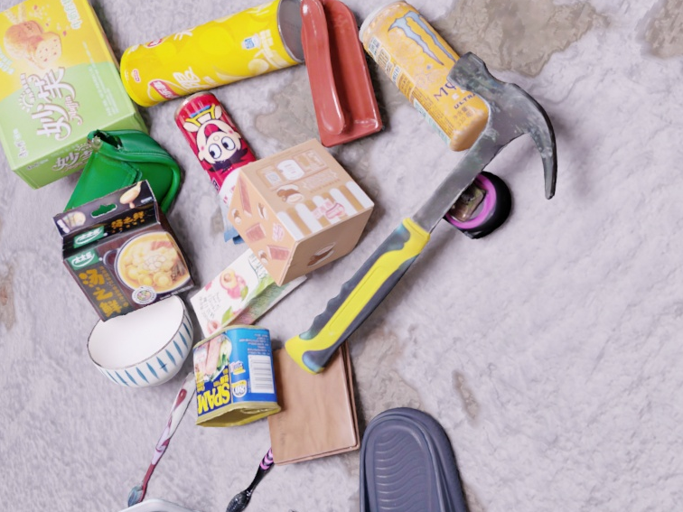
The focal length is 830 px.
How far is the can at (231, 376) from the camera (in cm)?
84.0
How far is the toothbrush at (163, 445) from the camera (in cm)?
94.2
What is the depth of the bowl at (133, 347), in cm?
91.3
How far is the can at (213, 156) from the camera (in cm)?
88.2
